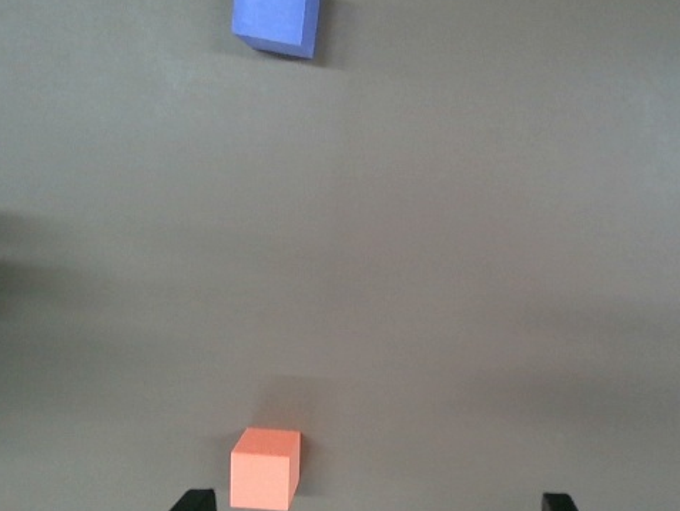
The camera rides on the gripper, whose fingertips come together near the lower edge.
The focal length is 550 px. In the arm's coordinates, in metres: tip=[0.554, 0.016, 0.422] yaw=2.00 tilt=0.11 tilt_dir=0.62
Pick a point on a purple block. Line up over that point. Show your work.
Purple block: at (274, 6)
Spot straight below the gripper: (398, 272)
Error right in the image ≈ -0.100 m
Error up in the image ≈ 0.238 m
Image right, in the arm's axes = (cos(yaw), sin(yaw)) = (cos(2.00), sin(2.00)) = (-0.416, 0.909)
Image up, in the arm's axes = (-sin(yaw), cos(yaw)) = (-0.909, -0.416)
Move = error right · image right + error up · image up = -0.100 · (-0.416, 0.909) + 0.238 · (-0.909, -0.416) = (-0.175, -0.190) m
Target = tip + move = (0.554, 0.016) + (-0.175, -0.190) = (0.379, -0.174) m
Length of the move = √((-0.175)² + (-0.190)²) = 0.258 m
Lined up already (within 0.02 m)? 0.258 ≥ 0.02, so no
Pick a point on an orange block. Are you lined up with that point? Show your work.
Orange block: at (265, 471)
Spot straight below the gripper: (398, 272)
Error right in the image ≈ -0.139 m
Error up in the image ≈ -0.196 m
Image right, in the arm's axes = (cos(yaw), sin(yaw)) = (cos(2.00), sin(2.00)) = (-0.416, 0.909)
Image up, in the arm's axes = (-sin(yaw), cos(yaw)) = (-0.909, -0.416)
Move = error right · image right + error up · image up = -0.139 · (-0.416, 0.909) + (-0.196) · (-0.909, -0.416) = (0.236, -0.045) m
Target = tip + move = (0.554, 0.016) + (0.236, -0.045) = (0.790, -0.029) m
Length of the move = √(0.236² + (-0.045)²) = 0.240 m
Lined up (within 0.02 m)? 0.240 ≥ 0.02, so no
